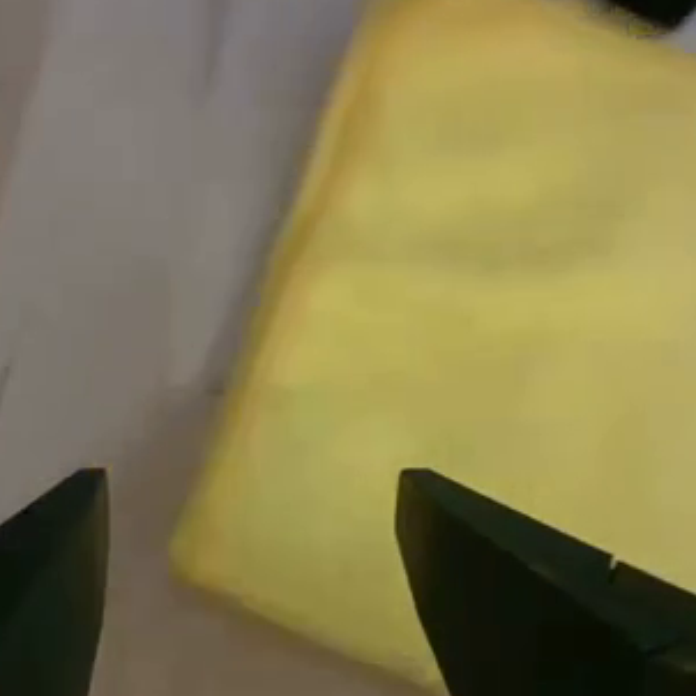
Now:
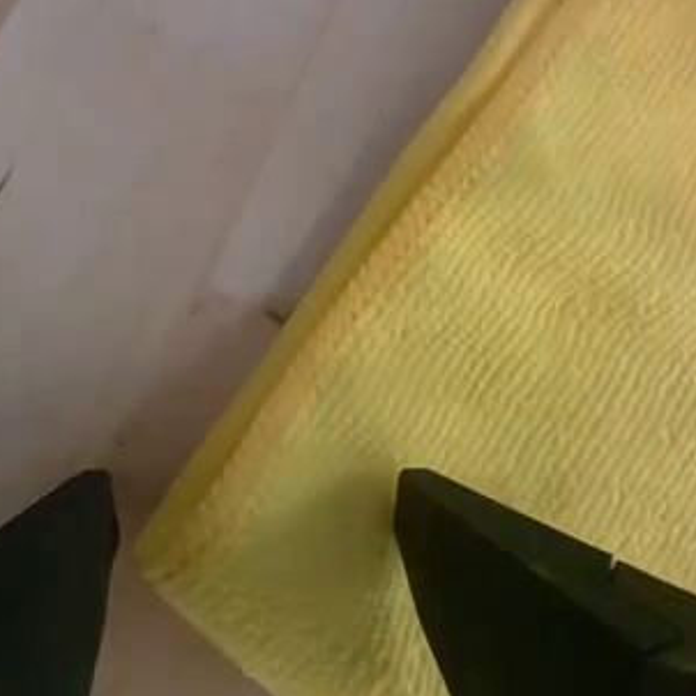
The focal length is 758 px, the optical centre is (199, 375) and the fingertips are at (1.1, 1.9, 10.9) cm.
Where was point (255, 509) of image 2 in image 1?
[246, 512]
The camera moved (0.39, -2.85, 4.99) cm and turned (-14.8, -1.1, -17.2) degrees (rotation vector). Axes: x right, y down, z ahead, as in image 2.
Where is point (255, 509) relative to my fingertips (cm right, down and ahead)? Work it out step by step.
Same point in image 1: (246, 512)
Lens distortion: small
Without the rotation = (246, 512) rotated by (14.8, 1.1, 17.2) degrees = (247, 327)
Parallax in y = 327 − 509 = -182 px
Pixels from centre = 327 − 375 = -48 px
Depth = (focal length × move down − pixels from centre × move ahead) ÷ parallax = (758 × (-2.85) − (-48) × 4.99) ÷ (-182) = (-2160.3 − (-239.52)) ÷ (-182) = -1920.78 ÷ (-182) = 10.6 cm
Right of the camera = (x − centre x) × depth ÷ focal length = (255 − 199) × 10.6 ÷ 758 = 0.8 cm
Down from the camera = (y − centre y) × depth ÷ focal length = (509 − 375) × 10.6 ÷ 758 = 1.9 cm
Offset = (right, down, depth) − fingertips = (0.8, 1.9, 10.6) − (1.1, 1.9, 10.9) = (-0.3, 0.0, -0.3) cm
Would the fingertips close on that exact spot? yes
